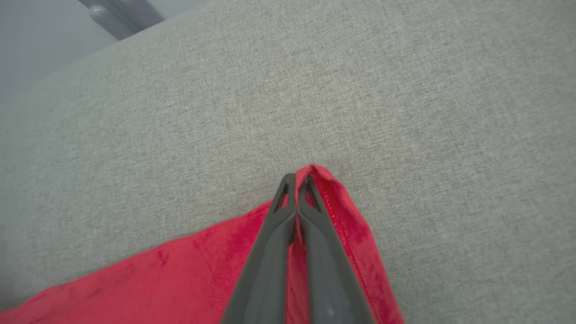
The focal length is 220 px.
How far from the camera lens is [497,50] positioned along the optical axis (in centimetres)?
13.4

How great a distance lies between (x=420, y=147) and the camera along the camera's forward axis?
0.421ft

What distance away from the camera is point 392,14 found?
0.15 metres

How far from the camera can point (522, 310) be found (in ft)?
0.35

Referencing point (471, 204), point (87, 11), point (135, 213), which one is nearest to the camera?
point (471, 204)

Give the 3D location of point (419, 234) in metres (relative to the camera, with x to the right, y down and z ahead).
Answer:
(0.072, 0.039, 0.120)

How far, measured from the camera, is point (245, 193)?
0.450ft

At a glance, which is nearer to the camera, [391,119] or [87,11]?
[391,119]

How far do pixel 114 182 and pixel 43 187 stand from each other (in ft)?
0.23

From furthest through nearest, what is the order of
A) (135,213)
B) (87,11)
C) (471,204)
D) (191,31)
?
(87,11)
(191,31)
(135,213)
(471,204)

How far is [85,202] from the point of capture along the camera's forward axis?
0.15 m

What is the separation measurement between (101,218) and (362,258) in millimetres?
171

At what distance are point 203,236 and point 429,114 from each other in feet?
0.51

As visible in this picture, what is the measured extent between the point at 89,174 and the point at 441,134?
9.44 inches

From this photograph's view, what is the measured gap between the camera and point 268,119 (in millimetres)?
146

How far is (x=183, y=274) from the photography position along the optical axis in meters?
0.13

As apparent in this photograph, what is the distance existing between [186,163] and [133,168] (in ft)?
0.13

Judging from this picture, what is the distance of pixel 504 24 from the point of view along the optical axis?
0.14m

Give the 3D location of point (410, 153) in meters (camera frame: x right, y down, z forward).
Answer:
(0.072, -0.005, 0.128)

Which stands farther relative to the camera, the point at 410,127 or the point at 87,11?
the point at 87,11

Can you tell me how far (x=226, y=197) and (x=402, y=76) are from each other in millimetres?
135

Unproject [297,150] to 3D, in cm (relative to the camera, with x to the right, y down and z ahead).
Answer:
(0.6, -0.7, 13.8)

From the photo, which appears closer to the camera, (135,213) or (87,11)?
(135,213)
